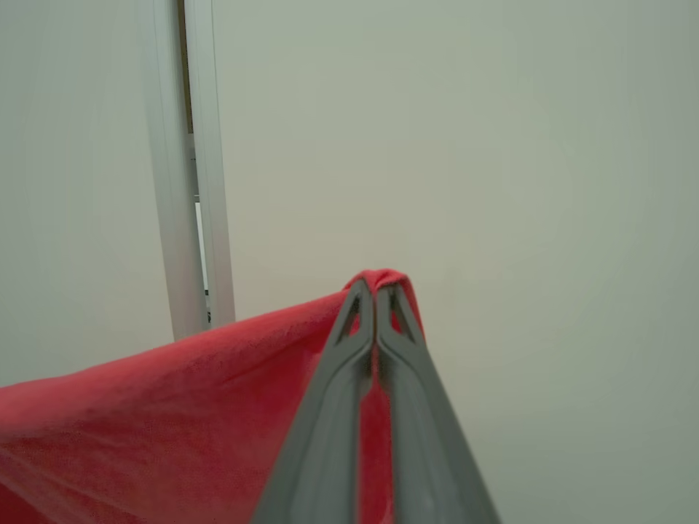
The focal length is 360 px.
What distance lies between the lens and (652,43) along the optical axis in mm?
365

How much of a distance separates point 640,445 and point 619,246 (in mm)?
253

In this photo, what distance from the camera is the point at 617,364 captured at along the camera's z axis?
411mm

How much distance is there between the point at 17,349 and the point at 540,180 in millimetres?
666

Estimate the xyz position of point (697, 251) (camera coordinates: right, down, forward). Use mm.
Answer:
(403, -12, 390)

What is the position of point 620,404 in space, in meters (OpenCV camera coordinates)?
(0.330, 0.173, 0.417)

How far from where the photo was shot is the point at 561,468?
432mm

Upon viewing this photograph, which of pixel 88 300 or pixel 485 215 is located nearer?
pixel 485 215

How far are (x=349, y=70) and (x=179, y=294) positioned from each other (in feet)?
1.05

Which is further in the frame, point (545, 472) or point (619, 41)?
point (545, 472)

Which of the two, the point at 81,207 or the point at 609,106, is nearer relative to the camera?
the point at 609,106

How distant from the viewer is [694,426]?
41.6cm

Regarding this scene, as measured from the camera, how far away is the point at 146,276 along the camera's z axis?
0.43m

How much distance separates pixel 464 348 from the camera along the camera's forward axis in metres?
0.42

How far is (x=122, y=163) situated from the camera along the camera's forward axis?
16.42 inches

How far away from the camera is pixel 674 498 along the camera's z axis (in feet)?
1.41

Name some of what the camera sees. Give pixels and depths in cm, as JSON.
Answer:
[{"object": "post", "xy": [177, 183], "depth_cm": 42.0}]

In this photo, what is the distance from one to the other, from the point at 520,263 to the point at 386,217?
0.528ft
